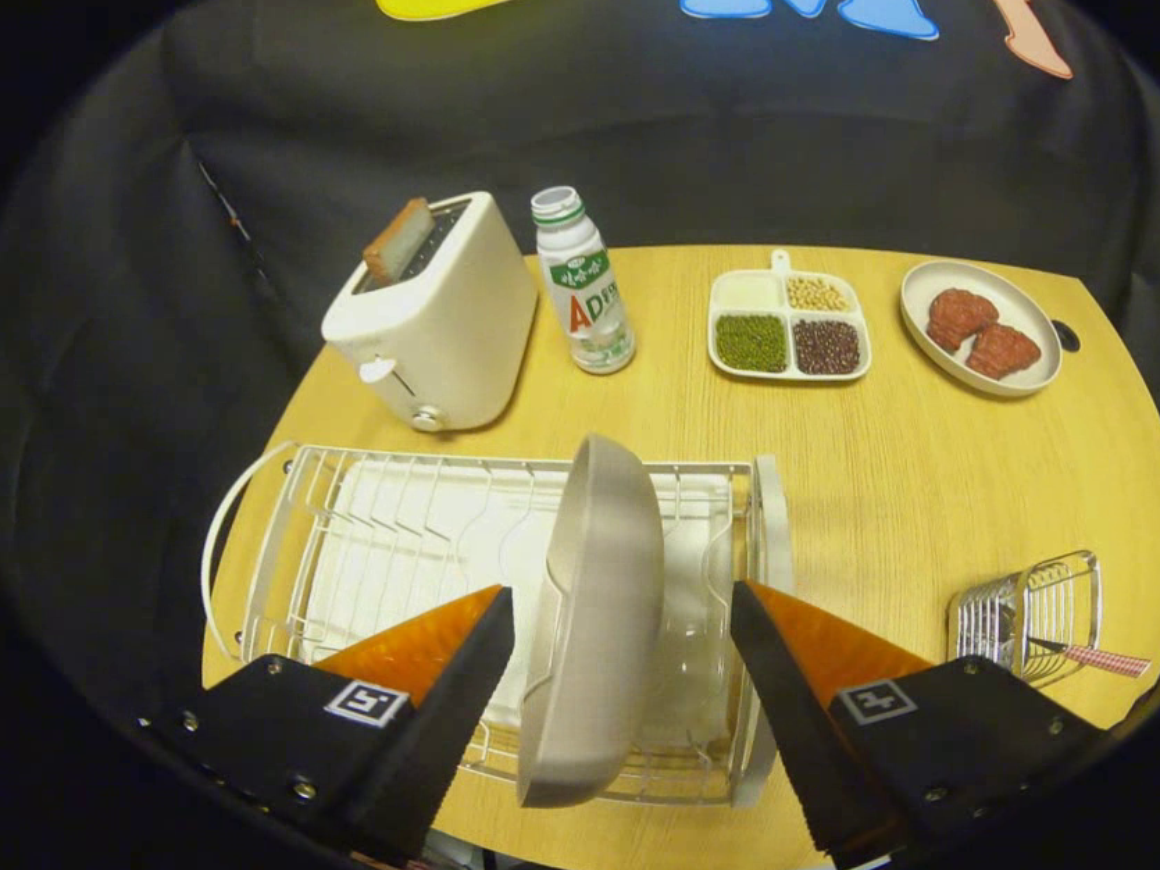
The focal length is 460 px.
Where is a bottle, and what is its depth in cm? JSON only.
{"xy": [582, 285], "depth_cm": 33.5}
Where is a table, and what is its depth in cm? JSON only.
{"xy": [953, 480], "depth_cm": 31.3}
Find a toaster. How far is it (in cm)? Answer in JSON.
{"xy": [432, 313], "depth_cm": 30.0}
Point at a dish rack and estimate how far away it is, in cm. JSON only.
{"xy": [384, 542], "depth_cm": 34.4}
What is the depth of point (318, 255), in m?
0.598
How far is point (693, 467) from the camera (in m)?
0.272
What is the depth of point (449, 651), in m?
0.096
